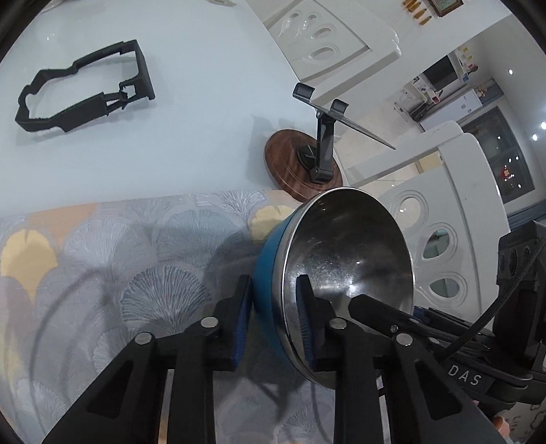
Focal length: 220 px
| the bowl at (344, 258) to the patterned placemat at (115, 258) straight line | 162 mm |
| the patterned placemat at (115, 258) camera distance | 105 mm |
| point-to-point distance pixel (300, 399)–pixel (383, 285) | 113 mm |
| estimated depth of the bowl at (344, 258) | 165 mm |
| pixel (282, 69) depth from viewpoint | 283 mm |
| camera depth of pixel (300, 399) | 130 mm |
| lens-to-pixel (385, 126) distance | 2602 mm |
